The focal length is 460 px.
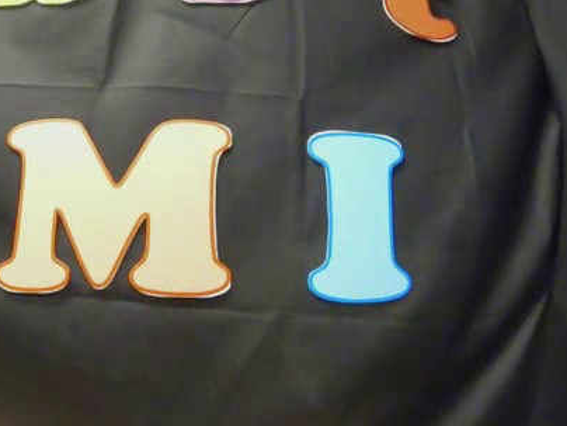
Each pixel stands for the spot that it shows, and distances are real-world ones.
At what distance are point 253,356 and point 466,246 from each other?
432 millimetres

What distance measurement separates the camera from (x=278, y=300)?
2.154 feet

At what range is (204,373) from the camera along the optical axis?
24.16 inches

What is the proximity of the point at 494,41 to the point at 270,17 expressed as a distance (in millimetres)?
537

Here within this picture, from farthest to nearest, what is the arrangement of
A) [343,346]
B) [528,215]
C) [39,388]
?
[528,215]
[343,346]
[39,388]

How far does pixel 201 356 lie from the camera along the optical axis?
61.6 cm

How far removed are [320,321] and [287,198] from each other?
8.50 inches

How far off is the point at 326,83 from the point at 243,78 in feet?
0.462

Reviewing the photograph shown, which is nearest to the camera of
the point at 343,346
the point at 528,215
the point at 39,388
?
the point at 39,388

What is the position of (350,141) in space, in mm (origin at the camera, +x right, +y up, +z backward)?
(113, 134, -730)

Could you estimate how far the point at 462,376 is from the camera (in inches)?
29.51

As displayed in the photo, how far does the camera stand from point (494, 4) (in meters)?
0.919

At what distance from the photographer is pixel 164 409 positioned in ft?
1.944

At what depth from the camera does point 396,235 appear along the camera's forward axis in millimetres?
726

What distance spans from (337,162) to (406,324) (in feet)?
1.033

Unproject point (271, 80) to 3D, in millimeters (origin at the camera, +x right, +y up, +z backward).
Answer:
(-10, 245, -709)

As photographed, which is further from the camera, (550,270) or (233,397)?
(550,270)

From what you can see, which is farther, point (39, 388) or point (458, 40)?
point (458, 40)

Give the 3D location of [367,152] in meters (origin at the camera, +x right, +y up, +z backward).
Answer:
(0.141, 0.115, -0.735)

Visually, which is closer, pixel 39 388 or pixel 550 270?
pixel 39 388

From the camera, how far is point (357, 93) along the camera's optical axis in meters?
0.750

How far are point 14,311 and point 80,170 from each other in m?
0.255

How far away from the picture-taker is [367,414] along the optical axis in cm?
67.9
